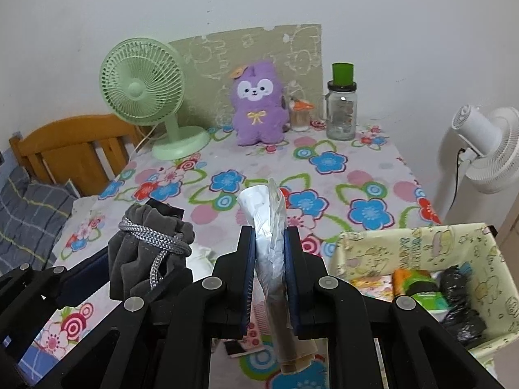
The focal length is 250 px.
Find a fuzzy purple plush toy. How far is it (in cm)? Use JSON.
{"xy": [260, 115], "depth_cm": 60.0}
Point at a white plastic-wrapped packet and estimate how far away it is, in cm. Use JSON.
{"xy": [262, 203], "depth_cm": 12.2}
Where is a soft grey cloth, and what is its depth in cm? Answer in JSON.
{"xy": [132, 257], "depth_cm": 11.3}
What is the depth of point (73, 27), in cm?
55.9
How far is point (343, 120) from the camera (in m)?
0.571
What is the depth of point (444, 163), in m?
0.772
